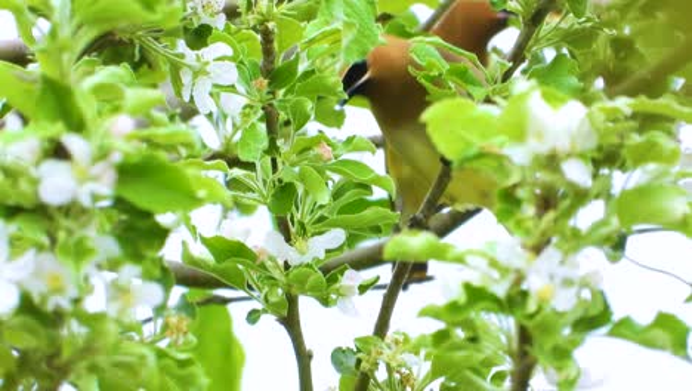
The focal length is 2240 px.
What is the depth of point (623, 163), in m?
0.98
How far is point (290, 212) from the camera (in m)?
1.35
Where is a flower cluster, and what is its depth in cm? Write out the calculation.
Location: (558, 136)
Edge pixels: (527, 105), (590, 171)
Apparent size = sqrt((590 - 527)^2 + (171 - 105)^2) = 91 px
Physical size ≈ 3.8 cm
Depth = focal length * physical size / apparent size = 2240 * 3.8 / 91 = 93.5 cm
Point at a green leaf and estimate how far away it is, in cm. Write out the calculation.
Location: (157, 184)
Edge pixels: (119, 172), (203, 199)
Apparent size = sqrt((203 - 119)^2 + (199 - 172)^2) = 88 px
Physical size ≈ 3.6 cm
Depth = focal length * physical size / apparent size = 2240 * 3.6 / 88 = 91.6 cm
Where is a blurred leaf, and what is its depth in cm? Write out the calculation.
Location: (460, 126)
Edge pixels: (426, 125), (499, 129)
Apparent size = sqrt((499 - 426)^2 + (129 - 125)^2) = 73 px
Physical size ≈ 3.1 cm
Depth = focal length * physical size / apparent size = 2240 * 3.1 / 73 = 95.1 cm
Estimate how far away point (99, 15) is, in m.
0.94
